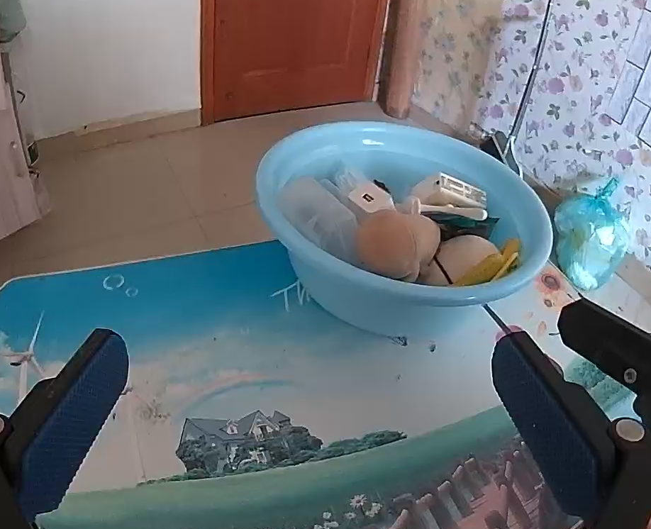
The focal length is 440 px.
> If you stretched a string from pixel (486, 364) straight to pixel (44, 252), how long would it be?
About 121.1 cm
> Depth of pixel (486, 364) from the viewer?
About 34.0 cm
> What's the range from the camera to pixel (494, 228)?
About 39.6 cm
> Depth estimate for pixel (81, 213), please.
About 122.7 cm
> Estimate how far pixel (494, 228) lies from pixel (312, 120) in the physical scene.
About 159.3 cm
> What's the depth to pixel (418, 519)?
About 24.1 cm
